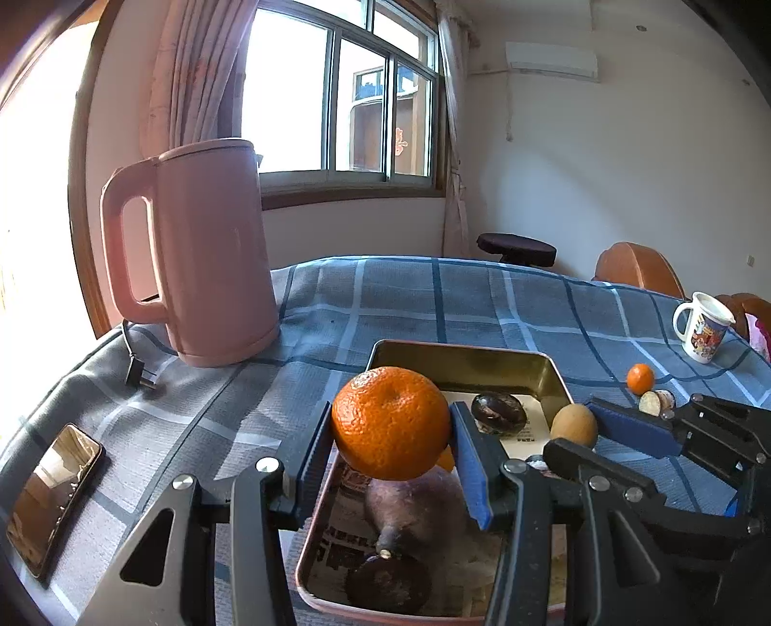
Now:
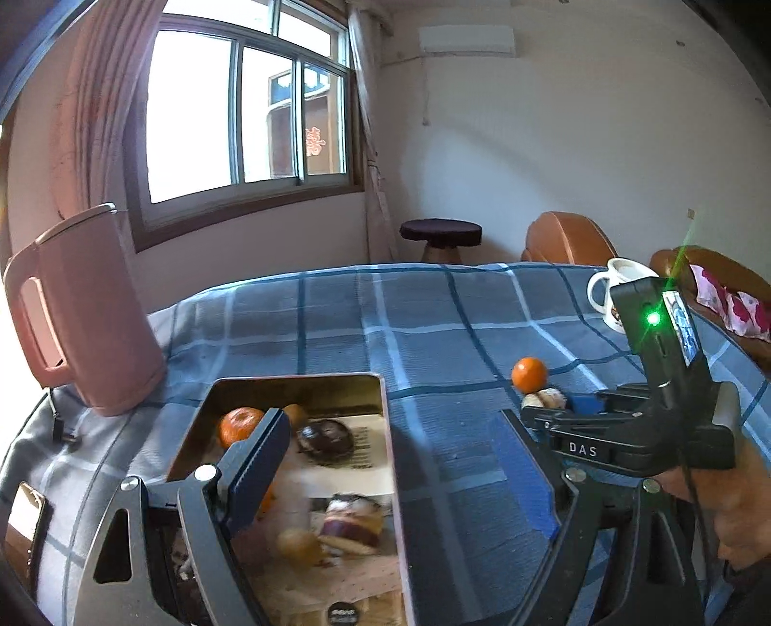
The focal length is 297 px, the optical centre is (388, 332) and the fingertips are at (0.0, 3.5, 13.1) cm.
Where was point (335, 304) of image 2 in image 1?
[468, 292]
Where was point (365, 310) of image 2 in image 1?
[496, 303]
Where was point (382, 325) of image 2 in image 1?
[514, 318]
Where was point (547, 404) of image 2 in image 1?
[661, 401]
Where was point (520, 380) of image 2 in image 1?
[635, 383]
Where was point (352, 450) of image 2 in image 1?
[525, 422]
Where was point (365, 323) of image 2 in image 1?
[499, 314]
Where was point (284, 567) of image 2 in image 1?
[466, 538]
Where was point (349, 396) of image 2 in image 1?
[508, 375]
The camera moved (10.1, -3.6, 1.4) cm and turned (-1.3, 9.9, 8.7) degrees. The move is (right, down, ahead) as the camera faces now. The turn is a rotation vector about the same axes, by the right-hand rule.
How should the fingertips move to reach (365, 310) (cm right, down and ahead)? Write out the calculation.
In image 1: (496, 303)
Lens distortion: too large to triangulate
Depth ≈ 38.1 cm
Right of the camera = (x − centre x) × depth / focal length = (365 − 388) × 38.1 / 297 = -3.0 cm
Down from the camera = (y − centre y) × depth / focal length = (310 − 332) × 38.1 / 297 = -2.8 cm
Offset = (right, down, depth) − fingertips = (-3.0, -2.8, 38.1) − (0.0, 3.5, 13.1) = (-3.0, -6.3, 25.0) cm
Would the fingertips close on that exact spot? no
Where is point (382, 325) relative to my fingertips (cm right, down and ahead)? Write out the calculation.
In image 1: (514, 318)
Lens distortion: too large to triangulate
Depth ≈ 36.5 cm
Right of the camera = (x − centre x) × depth / focal length = (382 − 388) × 36.5 / 297 = -0.7 cm
Down from the camera = (y − centre y) × depth / focal length = (325 − 332) × 36.5 / 297 = -0.9 cm
Offset = (right, down, depth) − fingertips = (-0.7, -0.9, 36.5) − (0.0, 3.5, 13.1) = (-0.7, -4.4, 23.4) cm
Would the fingertips close on that exact spot? no
